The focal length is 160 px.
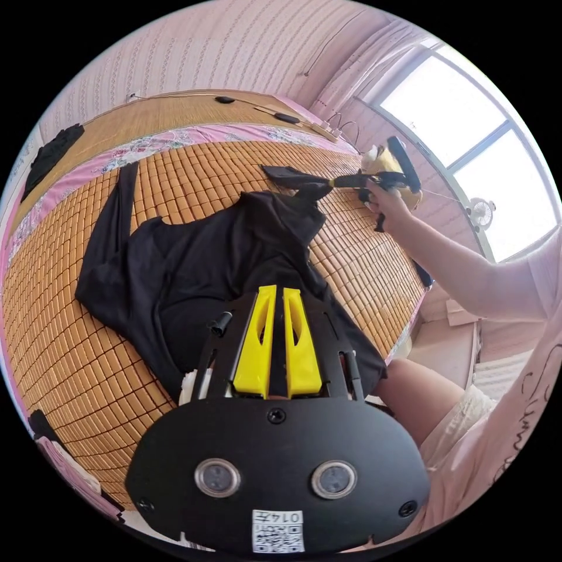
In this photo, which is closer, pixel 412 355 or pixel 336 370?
pixel 336 370

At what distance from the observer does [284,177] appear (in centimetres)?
38.6

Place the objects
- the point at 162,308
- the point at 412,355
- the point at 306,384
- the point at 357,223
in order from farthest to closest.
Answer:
the point at 412,355 > the point at 357,223 > the point at 162,308 > the point at 306,384

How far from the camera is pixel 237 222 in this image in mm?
289

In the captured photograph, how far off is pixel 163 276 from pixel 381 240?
62.3 centimetres

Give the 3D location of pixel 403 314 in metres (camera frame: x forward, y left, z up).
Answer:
(0.439, -0.382, -0.087)

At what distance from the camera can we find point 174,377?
0.579ft

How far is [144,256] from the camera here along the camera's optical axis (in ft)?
0.680

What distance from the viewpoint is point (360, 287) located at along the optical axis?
15.32 inches

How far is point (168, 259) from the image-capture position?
0.224 m

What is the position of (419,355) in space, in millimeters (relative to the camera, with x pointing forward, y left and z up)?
(1013, -1126, -558)

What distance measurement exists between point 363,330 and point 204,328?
33.4 centimetres

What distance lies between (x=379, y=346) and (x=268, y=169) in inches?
22.06

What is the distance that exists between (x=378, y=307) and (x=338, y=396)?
41.3cm

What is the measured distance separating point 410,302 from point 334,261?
0.354m

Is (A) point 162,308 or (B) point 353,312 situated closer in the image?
(A) point 162,308

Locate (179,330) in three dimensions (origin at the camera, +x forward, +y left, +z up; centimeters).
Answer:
(19.3, 13.9, -5.8)

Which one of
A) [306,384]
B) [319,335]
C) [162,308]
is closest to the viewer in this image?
[306,384]

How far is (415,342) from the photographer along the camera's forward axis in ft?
3.869

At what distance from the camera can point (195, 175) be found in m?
0.308

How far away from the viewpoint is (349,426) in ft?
0.135

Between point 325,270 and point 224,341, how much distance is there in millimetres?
314

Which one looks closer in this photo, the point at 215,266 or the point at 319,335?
the point at 319,335
